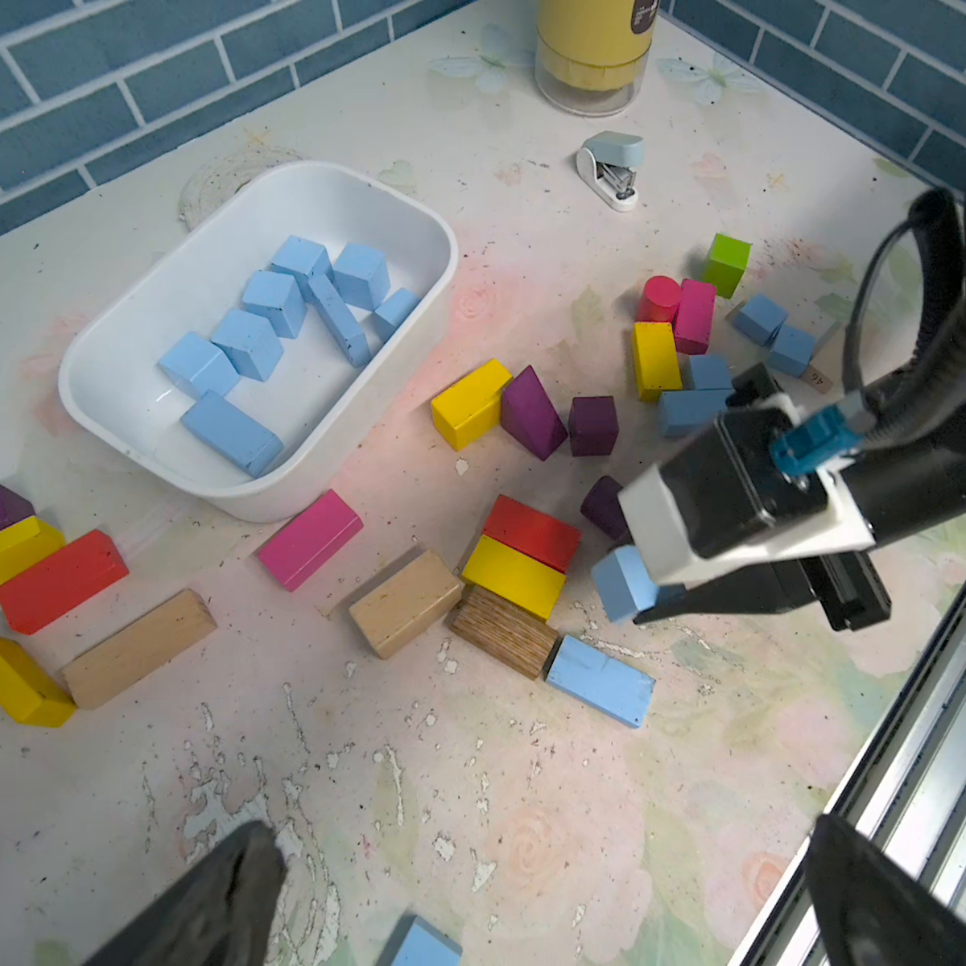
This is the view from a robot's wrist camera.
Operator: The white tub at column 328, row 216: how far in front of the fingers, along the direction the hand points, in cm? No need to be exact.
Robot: 40
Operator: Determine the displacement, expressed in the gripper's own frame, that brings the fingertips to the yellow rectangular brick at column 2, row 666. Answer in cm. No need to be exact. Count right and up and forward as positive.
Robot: -29, -11, 16
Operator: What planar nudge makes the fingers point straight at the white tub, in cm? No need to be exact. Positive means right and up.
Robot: -16, 9
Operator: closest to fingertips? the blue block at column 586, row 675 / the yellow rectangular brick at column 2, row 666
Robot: blue block
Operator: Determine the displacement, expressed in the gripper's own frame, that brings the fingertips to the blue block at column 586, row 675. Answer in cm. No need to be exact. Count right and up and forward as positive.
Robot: 3, -13, 18
